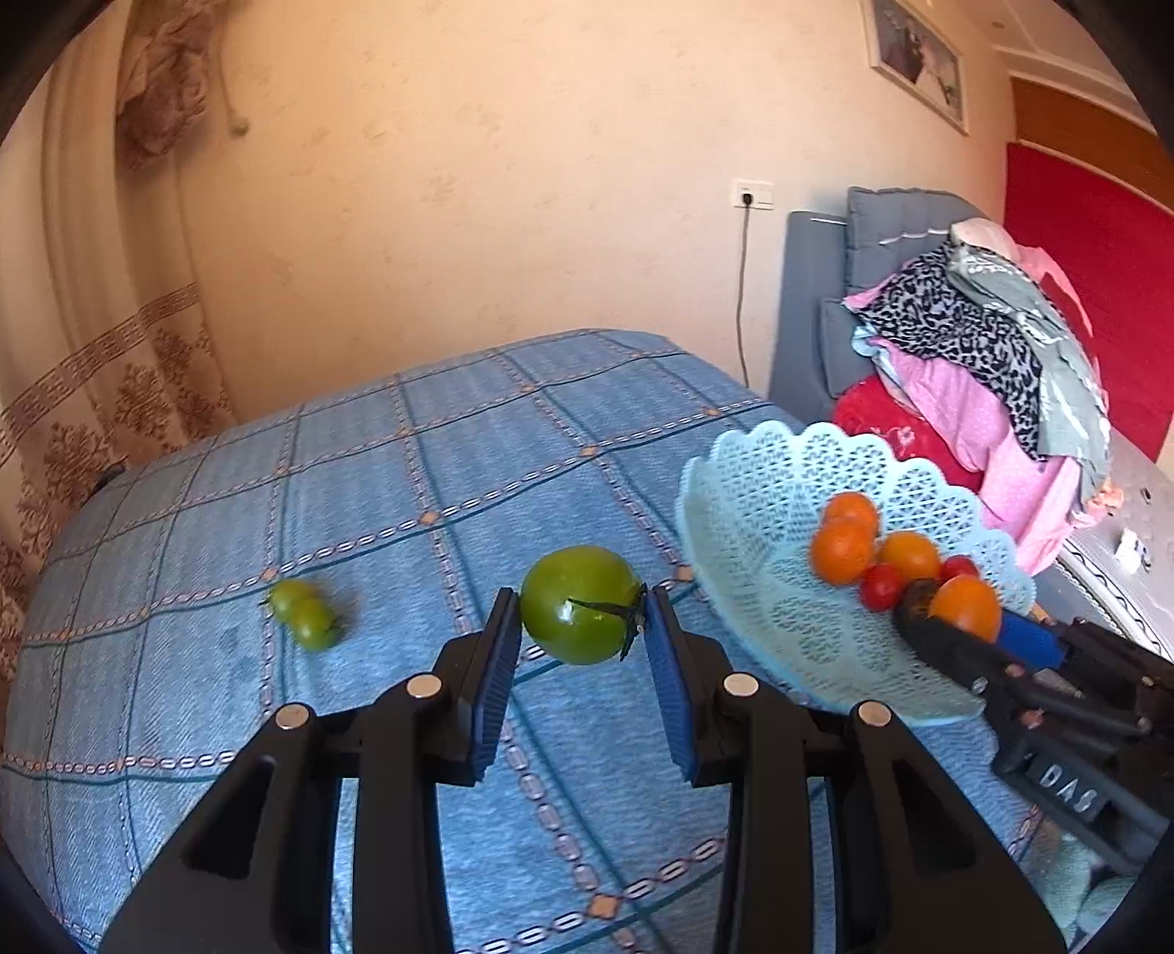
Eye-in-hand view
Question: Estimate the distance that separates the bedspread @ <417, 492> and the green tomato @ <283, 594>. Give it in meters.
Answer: roughly 0.13 m

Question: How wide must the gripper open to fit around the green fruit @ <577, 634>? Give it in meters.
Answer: The green fruit @ <577, 634>: about 0.03 m.

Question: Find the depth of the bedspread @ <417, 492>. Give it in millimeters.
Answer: 320 mm from the camera.

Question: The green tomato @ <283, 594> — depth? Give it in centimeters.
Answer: Depth: 22 cm.

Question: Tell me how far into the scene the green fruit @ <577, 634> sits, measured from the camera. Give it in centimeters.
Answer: About 11 cm from the camera.

